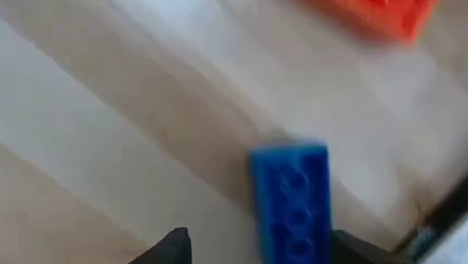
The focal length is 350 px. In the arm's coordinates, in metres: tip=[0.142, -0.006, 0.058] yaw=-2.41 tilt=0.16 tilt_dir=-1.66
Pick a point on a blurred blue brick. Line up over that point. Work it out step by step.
Blurred blue brick: at (292, 212)
Going straight down, the gripper lands at: (235, 184)
Error right in the picture ≈ 0.024 m
Error up in the picture ≈ -0.009 m
Picture right, in the arm's axes = (cos(yaw), sin(yaw)) = (cos(-2.41), sin(-2.41)) = (-0.744, -0.668)
Picture up, in the arm's axes = (-sin(yaw), cos(yaw)) = (0.668, -0.744)
Move = error right × picture right + error up × picture up = 0.024 × (-0.744, -0.668) + (-0.009) × (0.668, -0.744) = (-0.024, -0.009) m
New position = tip + move = (0.142, -0.006) + (-0.024, -0.009) = (0.118, -0.015) m
Distance to move = √((-0.024)² + (-0.009)²) = 0.026 m
Lined up before the move (within 0.02 m)? 0.026 ≥ 0.02, so no
